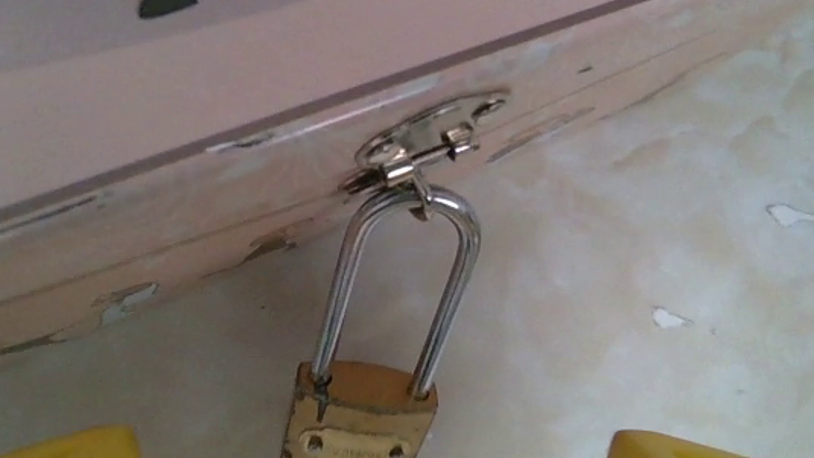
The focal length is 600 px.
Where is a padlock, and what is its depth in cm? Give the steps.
Location: (362, 417)
Edge pixels: (324, 318), (441, 349)
Size in pixels = sqrt((441 - 324)^2 + (349 - 318)^2) = 121 px
Physical size ≈ 2.4 cm
Depth = focal length * physical size / size in pixels = 600 * 2.4 / 121 = 11.9 cm
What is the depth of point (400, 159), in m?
0.083
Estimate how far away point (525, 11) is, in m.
0.073
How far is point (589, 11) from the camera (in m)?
0.075
